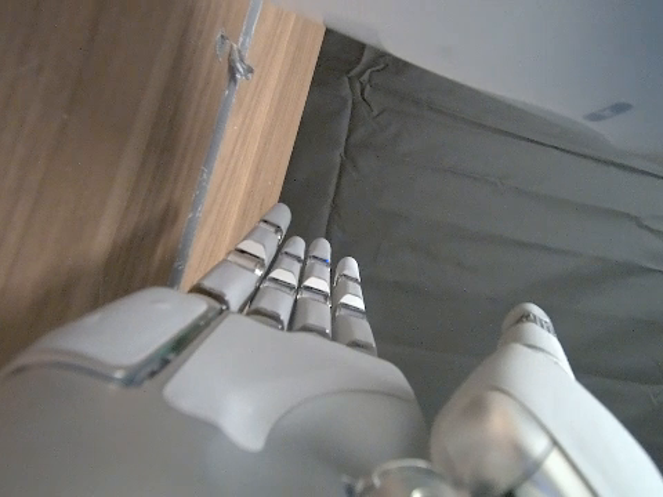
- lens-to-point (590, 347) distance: 517 millimetres
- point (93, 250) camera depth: 149 millimetres
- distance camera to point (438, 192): 524 millimetres
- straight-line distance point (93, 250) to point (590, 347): 705 millimetres
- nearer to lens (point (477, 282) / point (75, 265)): Point (75, 265)
